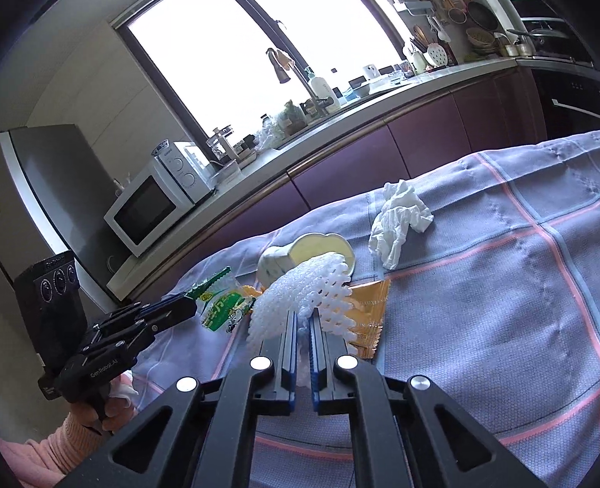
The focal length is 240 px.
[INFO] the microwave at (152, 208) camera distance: 0.779 meters.
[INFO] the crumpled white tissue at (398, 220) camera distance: 0.208 meters.
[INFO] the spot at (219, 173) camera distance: 0.855 meters.
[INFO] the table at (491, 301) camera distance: 0.123 meters.
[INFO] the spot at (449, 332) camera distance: 0.129 meters.
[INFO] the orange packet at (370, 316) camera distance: 0.169 meters.
